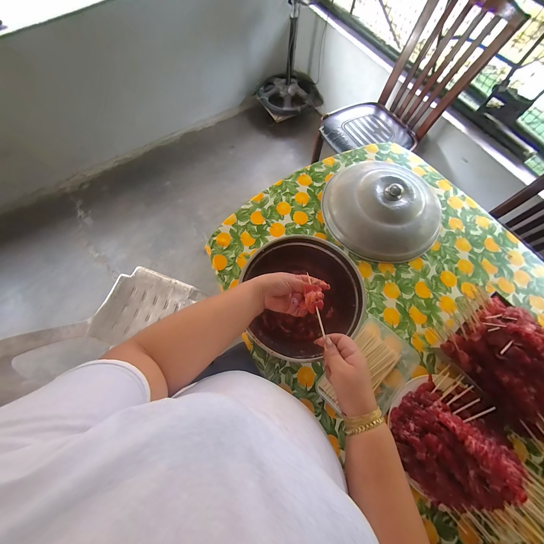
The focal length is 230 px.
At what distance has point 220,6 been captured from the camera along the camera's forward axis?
135.7 cm

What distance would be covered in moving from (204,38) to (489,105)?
164.5 cm

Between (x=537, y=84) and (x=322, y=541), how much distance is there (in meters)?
1.67

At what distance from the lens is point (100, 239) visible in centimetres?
145.5

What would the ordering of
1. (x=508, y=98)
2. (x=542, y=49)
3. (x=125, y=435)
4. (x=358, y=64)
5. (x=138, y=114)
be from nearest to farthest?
(x=125, y=435), (x=542, y=49), (x=508, y=98), (x=358, y=64), (x=138, y=114)

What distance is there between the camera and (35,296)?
4.439ft

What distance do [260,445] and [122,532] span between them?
105 mm

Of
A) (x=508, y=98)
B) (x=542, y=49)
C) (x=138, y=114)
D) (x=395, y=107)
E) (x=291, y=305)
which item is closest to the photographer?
(x=291, y=305)

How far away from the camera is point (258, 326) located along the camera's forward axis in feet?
1.83

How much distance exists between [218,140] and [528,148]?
5.771ft

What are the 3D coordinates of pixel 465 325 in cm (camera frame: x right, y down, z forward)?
(48.4, 13.3, 57.6)

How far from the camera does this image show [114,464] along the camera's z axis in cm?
15.2

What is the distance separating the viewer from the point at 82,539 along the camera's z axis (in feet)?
0.39

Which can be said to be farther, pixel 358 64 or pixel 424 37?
pixel 358 64

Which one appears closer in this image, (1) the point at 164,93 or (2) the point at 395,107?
(2) the point at 395,107

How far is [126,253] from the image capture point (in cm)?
144.8

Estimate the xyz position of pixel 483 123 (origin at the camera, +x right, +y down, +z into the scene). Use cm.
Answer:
(104.1, -73.0, 113.7)

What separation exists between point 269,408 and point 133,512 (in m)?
0.20

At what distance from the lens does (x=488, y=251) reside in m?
0.71

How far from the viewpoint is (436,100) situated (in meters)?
1.13

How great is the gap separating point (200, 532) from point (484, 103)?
1709 mm

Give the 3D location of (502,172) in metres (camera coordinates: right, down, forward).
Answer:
(1.051, -0.454, 1.053)

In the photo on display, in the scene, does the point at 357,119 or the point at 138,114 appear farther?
the point at 138,114
